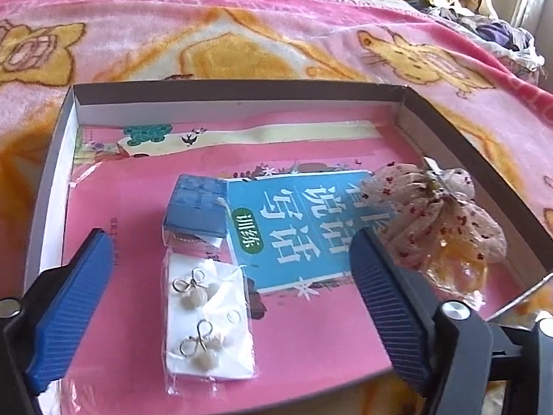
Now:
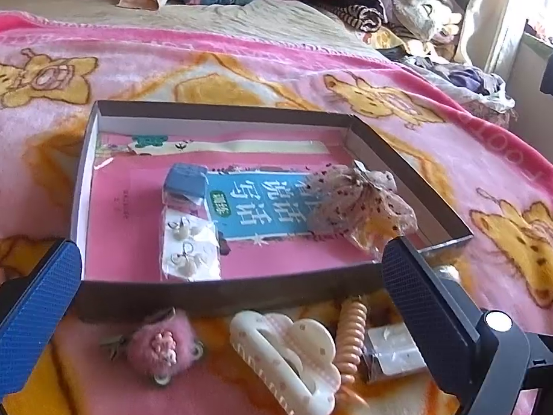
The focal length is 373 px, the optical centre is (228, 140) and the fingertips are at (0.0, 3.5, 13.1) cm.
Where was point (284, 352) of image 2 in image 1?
out of view
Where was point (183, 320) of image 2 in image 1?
out of view
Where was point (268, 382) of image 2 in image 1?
out of view
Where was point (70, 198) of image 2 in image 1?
[28, 235]
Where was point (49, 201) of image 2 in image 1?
[7, 239]
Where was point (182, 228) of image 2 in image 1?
[194, 289]
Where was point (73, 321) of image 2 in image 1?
out of view
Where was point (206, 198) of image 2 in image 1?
[228, 227]
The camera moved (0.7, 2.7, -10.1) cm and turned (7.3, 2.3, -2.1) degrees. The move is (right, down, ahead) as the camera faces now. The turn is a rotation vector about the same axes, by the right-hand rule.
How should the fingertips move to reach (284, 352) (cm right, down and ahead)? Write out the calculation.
In image 1: out of view, so can't triangulate
Depth ≈ 16.9 cm
Right of the camera ≈ 2.9 cm
Down from the camera ≈ 11.0 cm
Offset = (right, down, depth) − fingertips = (2.9, 11.0, 16.9) − (0.0, 3.5, 13.1) = (2.9, 7.5, 3.8) cm
Would closing now pinch that exact spot? no
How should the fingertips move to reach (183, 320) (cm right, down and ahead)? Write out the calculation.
In image 1: out of view, so can't triangulate
Depth ≈ 17.8 cm
Right of the camera ≈ -2.4 cm
Down from the camera ≈ 9.5 cm
Offset = (right, down, depth) − fingertips = (-2.4, 9.5, 17.8) − (0.0, 3.5, 13.1) = (-2.4, 6.0, 4.7) cm
Would closing now pinch that exact spot? no
